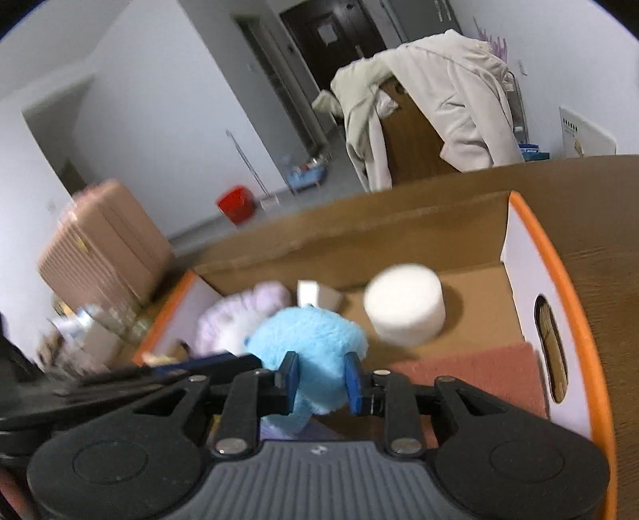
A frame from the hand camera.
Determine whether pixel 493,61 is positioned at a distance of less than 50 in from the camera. Yes
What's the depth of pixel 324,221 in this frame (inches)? 16.3 in
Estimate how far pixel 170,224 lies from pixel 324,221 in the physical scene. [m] 3.459 m
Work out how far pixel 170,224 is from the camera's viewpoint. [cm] 325.3 cm
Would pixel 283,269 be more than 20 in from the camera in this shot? No
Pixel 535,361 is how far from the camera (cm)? 12.8 cm
